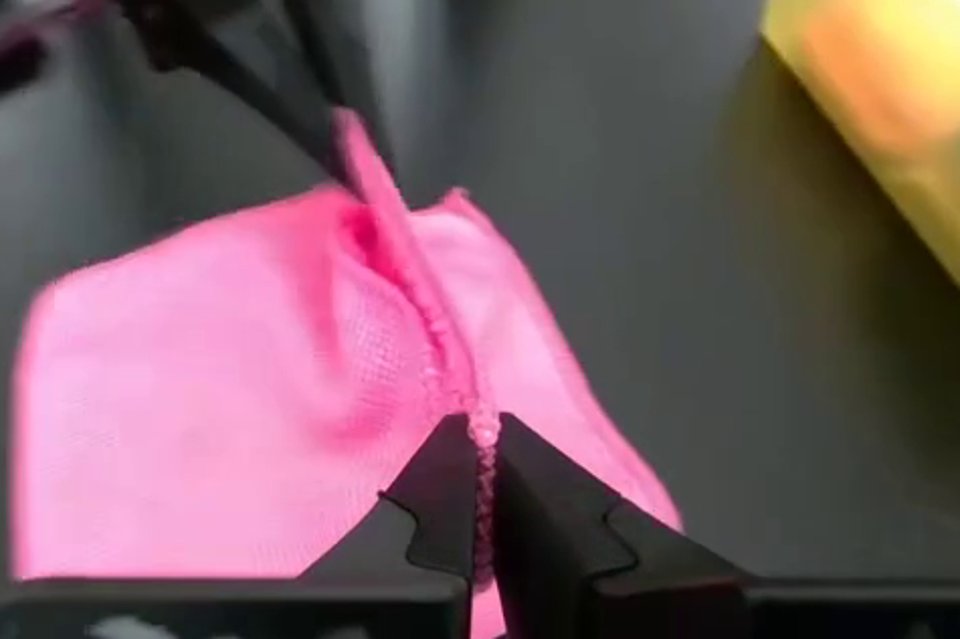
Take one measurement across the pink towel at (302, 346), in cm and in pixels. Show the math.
True span ≈ 17.2 cm
Edge pixels: (17, 383), (548, 315)
Apparent span = √((548 - 17)² + (383 - 315)²) = 535 px
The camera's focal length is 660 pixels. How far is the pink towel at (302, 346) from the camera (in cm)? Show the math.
Depth = focal length · true span / apparent span = 660 · 17.2 / 535 = 21.2 cm
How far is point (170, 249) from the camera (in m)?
0.216
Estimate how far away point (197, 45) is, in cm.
16.7
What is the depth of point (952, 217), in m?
0.221
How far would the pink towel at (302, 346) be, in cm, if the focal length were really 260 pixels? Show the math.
Depth = focal length · true span / apparent span = 260 · 17.2 / 535 = 8.4 cm
